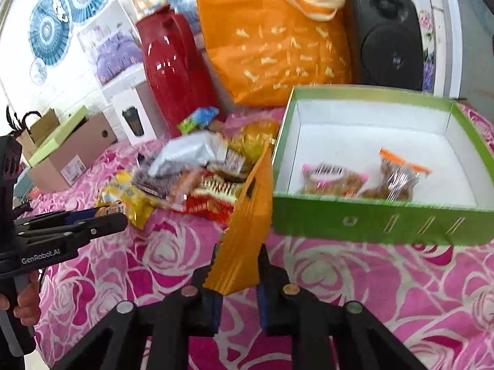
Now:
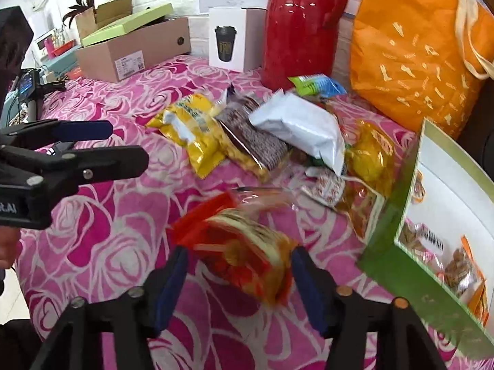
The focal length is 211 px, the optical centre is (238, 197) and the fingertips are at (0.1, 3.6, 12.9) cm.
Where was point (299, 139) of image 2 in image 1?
[184, 162]
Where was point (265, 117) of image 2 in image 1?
[157, 165]
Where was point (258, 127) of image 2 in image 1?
[159, 175]
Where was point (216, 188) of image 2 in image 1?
[152, 231]
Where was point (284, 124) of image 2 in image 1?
[169, 161]
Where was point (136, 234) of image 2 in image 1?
[111, 285]
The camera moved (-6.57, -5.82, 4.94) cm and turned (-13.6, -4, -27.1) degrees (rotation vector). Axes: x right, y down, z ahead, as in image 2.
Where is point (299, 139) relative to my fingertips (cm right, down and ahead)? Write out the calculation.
Same point in image 1: (184, 162)
Lens distortion: too large to triangulate
Estimated depth ≈ 18.0 cm
Right of the camera ≈ 5.6 cm
Down from the camera ≈ -5.2 cm
From the fingertips = (right, down, depth) − fingertips = (5.6, -5.2, 18.0) − (0.1, 3.6, 12.9) = (5.5, -8.8, 5.1) cm
Between the fingers? no
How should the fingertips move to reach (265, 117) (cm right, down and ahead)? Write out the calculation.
Same point in image 1: (157, 165)
Lens distortion: too large to triangulate
Estimated depth ≈ 17.9 cm
Right of the camera ≈ 2.4 cm
Down from the camera ≈ -7.2 cm
From the fingertips = (right, down, depth) − fingertips = (2.4, -7.2, 17.9) − (0.1, 3.6, 12.9) = (2.3, -10.8, 5.0) cm
Between the fingers? no
